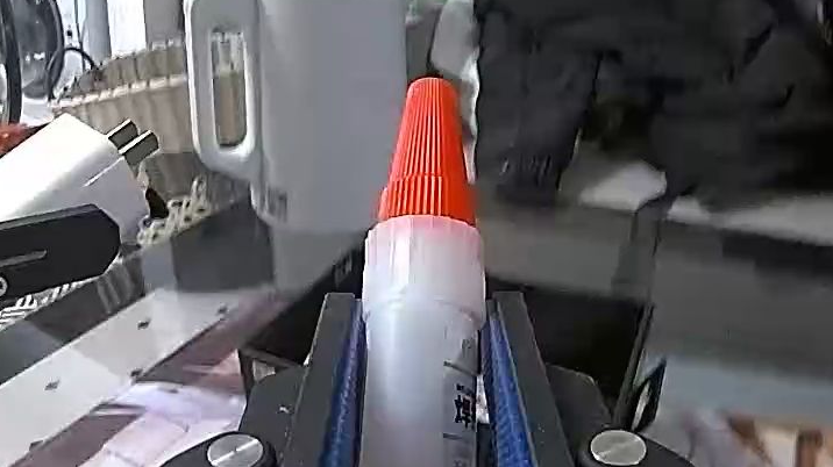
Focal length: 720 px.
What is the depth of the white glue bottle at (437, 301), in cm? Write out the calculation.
True size ≈ 1.9 cm
Endpoints: (362, 300), (485, 302)
Apparent size = √((485 − 362)² + (302 − 300)²) = 123 px
Depth = focal length × true size / apparent size = 720 × 1.9 / 123 = 11.1 cm
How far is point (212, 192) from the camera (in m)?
1.222
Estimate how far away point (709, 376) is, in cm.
39.8
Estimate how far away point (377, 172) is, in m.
0.602
